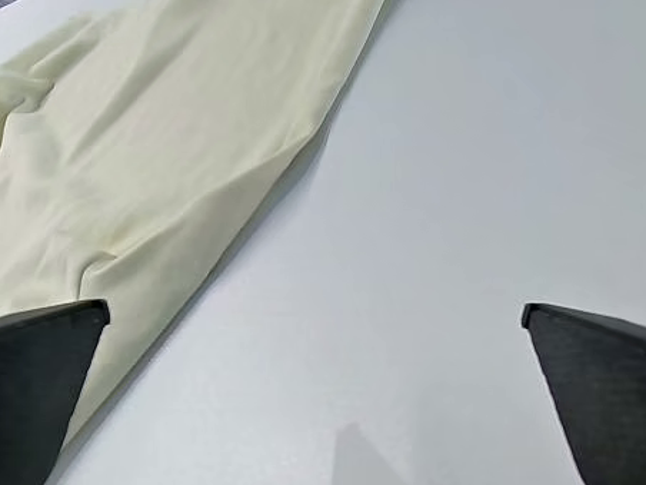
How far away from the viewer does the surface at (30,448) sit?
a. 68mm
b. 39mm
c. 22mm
a
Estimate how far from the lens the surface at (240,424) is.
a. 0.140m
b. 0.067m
a
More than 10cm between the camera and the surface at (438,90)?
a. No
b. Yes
b
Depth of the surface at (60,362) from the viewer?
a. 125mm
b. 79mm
b
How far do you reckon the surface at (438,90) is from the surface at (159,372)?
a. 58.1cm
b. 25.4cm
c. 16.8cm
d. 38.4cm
c
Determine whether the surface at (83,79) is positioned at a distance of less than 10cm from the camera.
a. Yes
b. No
b
